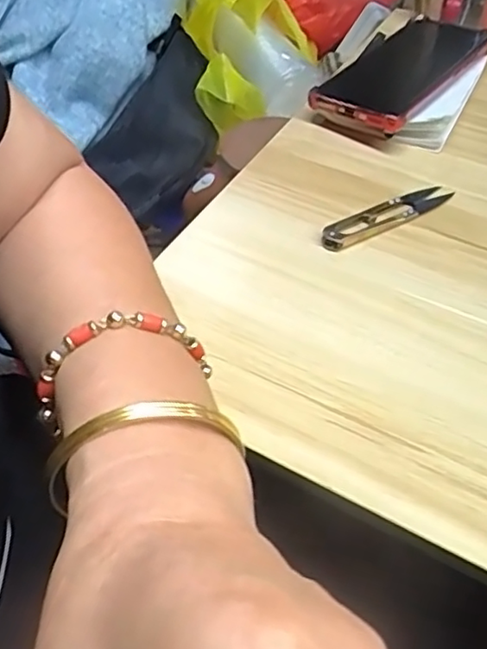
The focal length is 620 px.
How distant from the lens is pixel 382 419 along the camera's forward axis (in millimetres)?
316

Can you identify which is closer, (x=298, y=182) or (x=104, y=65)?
(x=298, y=182)

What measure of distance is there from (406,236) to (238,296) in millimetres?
119

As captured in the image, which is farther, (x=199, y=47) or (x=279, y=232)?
(x=199, y=47)

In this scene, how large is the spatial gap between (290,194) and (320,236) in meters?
0.049

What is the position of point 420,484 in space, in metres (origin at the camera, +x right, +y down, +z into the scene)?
(0.085, 0.077, 0.294)

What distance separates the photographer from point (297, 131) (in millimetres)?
483

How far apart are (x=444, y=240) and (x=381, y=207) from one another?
0.047m

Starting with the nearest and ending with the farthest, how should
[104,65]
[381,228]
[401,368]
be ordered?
[401,368] < [381,228] < [104,65]

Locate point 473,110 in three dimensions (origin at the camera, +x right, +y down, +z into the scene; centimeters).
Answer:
(18.5, -17.2, 49.6)

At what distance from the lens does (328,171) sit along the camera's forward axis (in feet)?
1.473

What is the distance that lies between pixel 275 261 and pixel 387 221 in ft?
0.268

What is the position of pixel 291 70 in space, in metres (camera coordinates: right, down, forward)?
(0.047, -0.247, 0.603)

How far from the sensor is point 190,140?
24.16 inches

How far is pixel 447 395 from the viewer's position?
32.3cm

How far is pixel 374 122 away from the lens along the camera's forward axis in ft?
1.469

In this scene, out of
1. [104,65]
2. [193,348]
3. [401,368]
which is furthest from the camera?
[104,65]

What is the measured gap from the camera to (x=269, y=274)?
0.382 m

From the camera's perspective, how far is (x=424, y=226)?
0.407m

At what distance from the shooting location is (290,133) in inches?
18.97

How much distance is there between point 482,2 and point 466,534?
481 millimetres

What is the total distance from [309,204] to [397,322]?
115mm

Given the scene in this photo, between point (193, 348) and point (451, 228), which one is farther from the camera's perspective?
point (451, 228)
